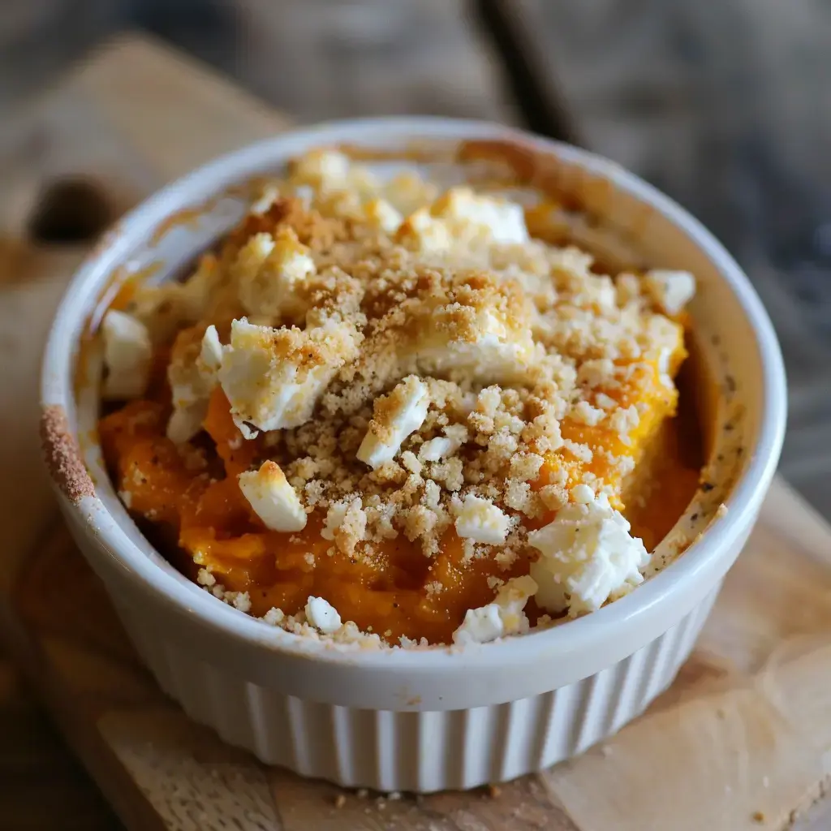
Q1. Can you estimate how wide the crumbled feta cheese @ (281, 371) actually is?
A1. 1.5 cm.

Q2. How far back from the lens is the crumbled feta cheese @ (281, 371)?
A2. 19.1 cm.

